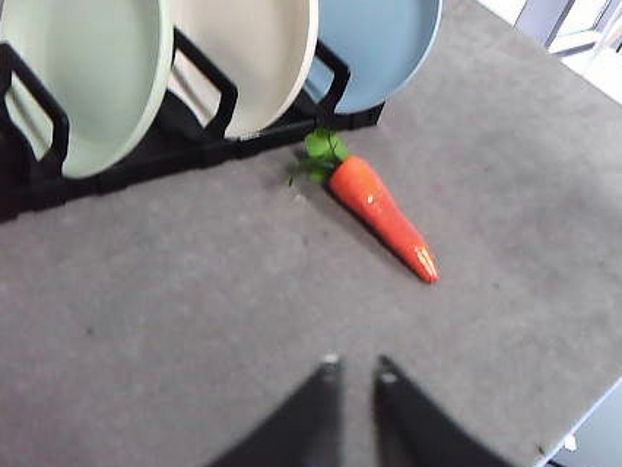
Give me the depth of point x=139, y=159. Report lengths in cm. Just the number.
55.9
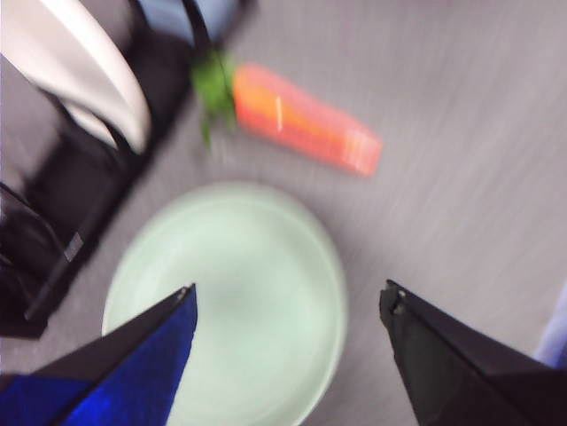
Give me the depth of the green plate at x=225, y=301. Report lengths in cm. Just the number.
33.9
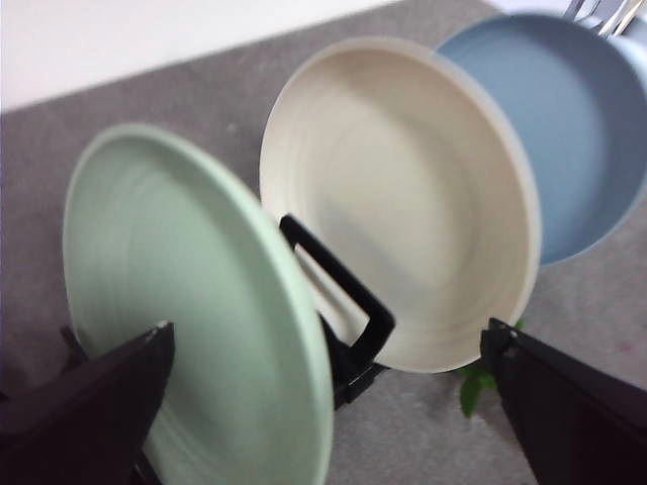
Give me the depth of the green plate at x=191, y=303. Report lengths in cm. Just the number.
22.3
